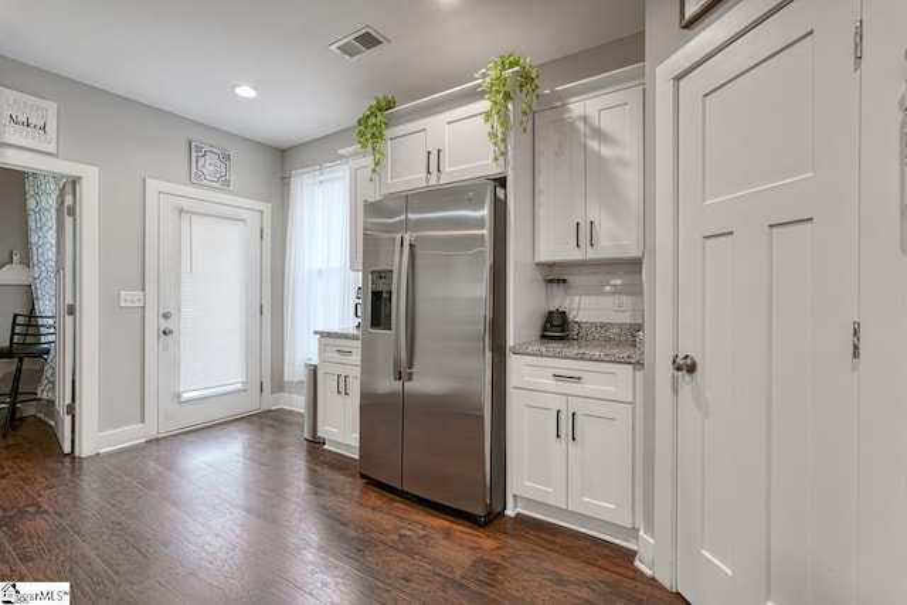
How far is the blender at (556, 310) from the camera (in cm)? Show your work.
Endpoints: (559, 277), (555, 339)
Real size ≈ 40.1 cm
Apparent size = √((559 − 555)² + (339 − 277)²) = 62 px
Focal length ≈ 430 px
Depth = focal length × real size / apparent size = 430 × 40.1 / 62 = 278.1 cm
